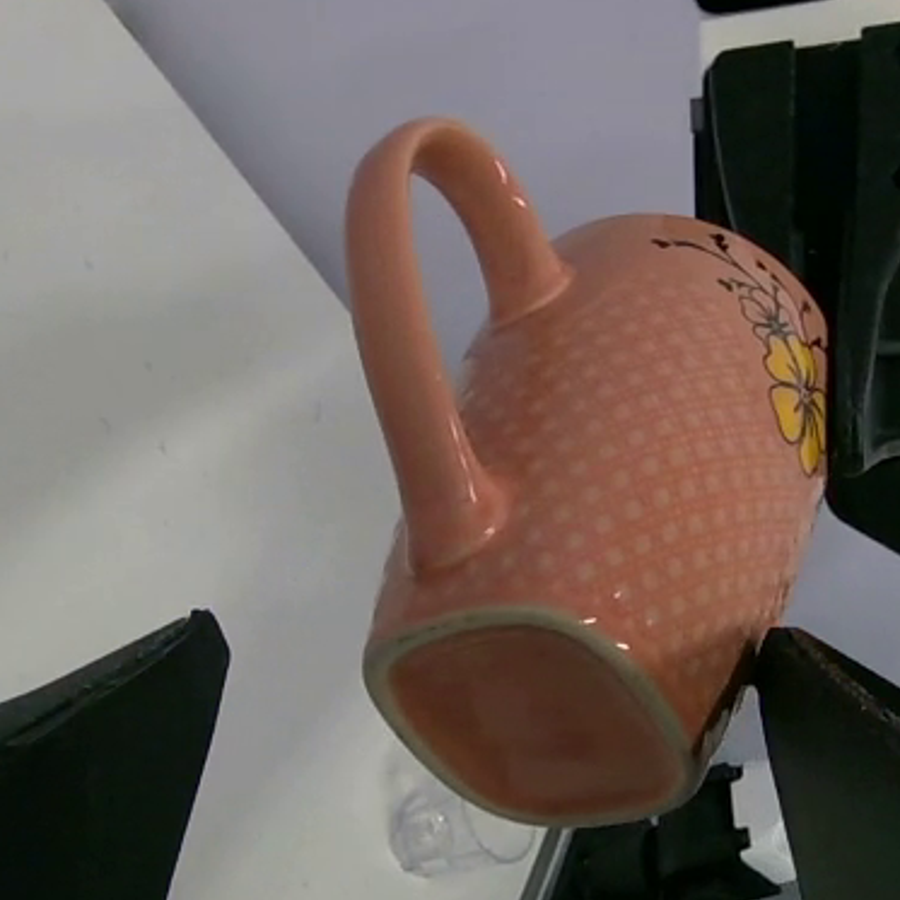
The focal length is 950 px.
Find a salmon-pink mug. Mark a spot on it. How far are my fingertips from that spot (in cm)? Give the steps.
Where the fingertips would meet: pixel (487, 642), depth ≈ 14.9 cm
Salmon-pink mug: pixel (611, 488), depth ≈ 14.1 cm
Forward = object depth - fingertip depth = 14.1 - 14.9 = -0.8 cm
Right of the fingertips ≈ 1.9 cm
Down from the fingertips ≈ -2.4 cm
Total distance = sqrt(forward^2 + right^2 + down^2) = sqrt((-0.8)^2 + 1.9^2 + (-2.4)^2) = 3.2 cm
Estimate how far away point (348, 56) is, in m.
0.744
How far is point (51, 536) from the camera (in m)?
0.489
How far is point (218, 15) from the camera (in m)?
0.759
